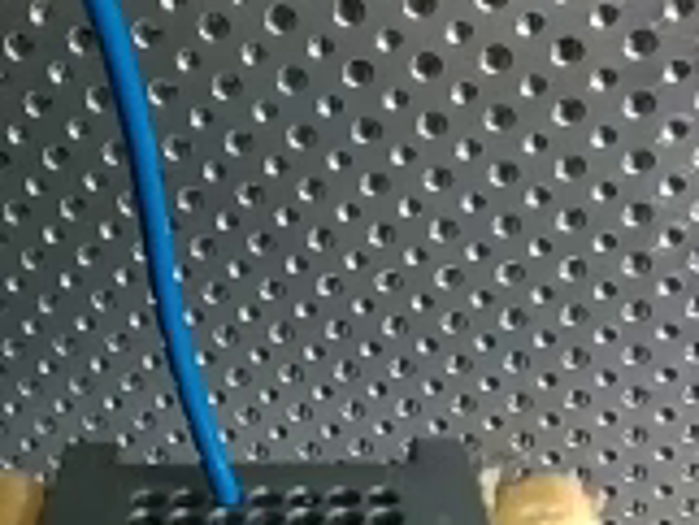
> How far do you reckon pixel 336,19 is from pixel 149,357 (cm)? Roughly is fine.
15 cm
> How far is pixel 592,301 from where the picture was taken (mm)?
441 mm
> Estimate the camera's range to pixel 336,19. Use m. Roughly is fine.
0.38 m
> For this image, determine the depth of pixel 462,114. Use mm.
399 mm
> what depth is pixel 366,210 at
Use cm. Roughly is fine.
42 cm
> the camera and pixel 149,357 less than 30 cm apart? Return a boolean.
false
